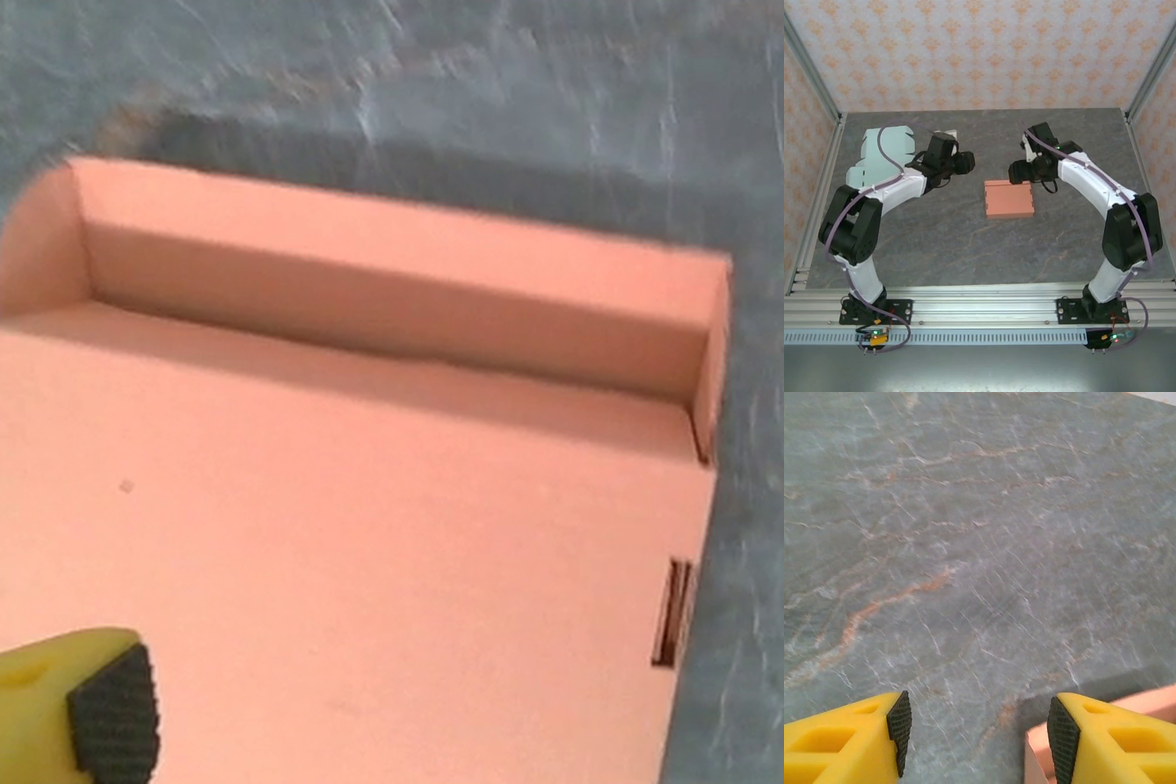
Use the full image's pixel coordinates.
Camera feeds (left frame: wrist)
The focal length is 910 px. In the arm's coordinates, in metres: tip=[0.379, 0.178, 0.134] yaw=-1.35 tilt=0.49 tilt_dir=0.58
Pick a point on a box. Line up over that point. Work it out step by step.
Box: pixel (339, 543)
Spot straight below the gripper: (550, 525)
Gap right in the image ≈ -0.039 m
Gap up in the image ≈ -0.005 m
Image right, in the arm's axes = (cos(yaw), sin(yaw)) = (cos(-1.35), sin(-1.35)) = (0.219, -0.976)
Image up, in the arm's axes = (-sin(yaw), cos(yaw)) = (0.976, 0.219)
Move = gap right · image right + gap up · image up = -0.039 · (0.219, -0.976) + (-0.005) · (0.976, 0.219) = (-0.013, 0.037) m
New position = tip + move = (0.379, 0.178) + (-0.013, 0.037) = (0.366, 0.215) m
Distance to move = √((-0.013)² + 0.037²) = 0.039 m
Lined up before moving (within 0.02 m)? 0.039 ≥ 0.02, so no
